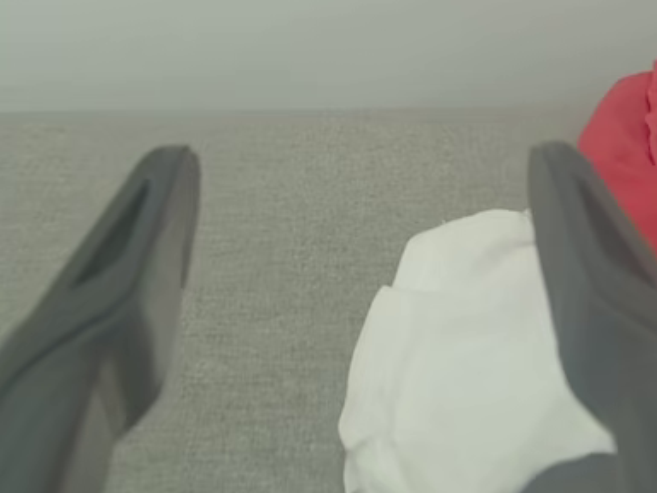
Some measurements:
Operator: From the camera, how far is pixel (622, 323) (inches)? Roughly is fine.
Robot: About 3 in
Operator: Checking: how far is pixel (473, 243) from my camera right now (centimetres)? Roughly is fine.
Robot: About 31 cm
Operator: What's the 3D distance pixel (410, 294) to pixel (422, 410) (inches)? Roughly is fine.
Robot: About 2 in
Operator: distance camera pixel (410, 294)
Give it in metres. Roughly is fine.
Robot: About 0.29 m
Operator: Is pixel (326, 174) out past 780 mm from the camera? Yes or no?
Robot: No
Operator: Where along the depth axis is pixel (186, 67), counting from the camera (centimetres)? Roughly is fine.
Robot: About 64 cm
